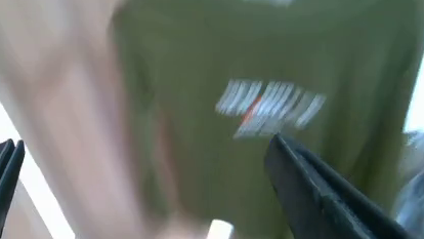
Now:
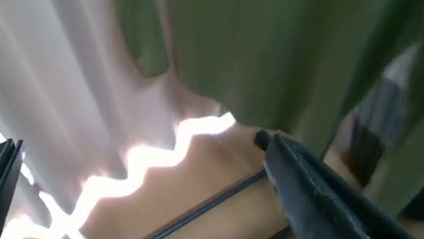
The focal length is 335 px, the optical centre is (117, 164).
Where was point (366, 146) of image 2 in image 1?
out of view
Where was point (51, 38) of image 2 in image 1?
[109, 177]
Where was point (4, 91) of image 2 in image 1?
[72, 210]
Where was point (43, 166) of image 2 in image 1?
out of view
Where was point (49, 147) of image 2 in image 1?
out of view
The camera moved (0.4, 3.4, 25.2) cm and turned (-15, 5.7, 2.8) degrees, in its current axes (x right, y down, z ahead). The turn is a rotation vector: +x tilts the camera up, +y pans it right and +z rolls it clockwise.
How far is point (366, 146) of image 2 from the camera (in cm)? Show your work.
Match in image 1: out of view, so can't triangulate
Depth ≈ 74.3 cm
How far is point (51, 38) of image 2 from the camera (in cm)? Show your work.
Match in image 1: (109, 177)
Lens distortion: small
Corrected for the turn = (109, 177) rotated by (15, -5.7, -2.8) degrees = (73, 89)
Parallax in y = 89 - 38 = 51 px
Pixels from centre = 89 - 164 = -75 px
Depth = (focal length · move down - pixels from centre · move ahead) / parallax = (335 · 3.4 - (-75) · 25.2) / 51 = (1139 - (-1890)) / 51 = 3029 / 51 = 59.4 cm
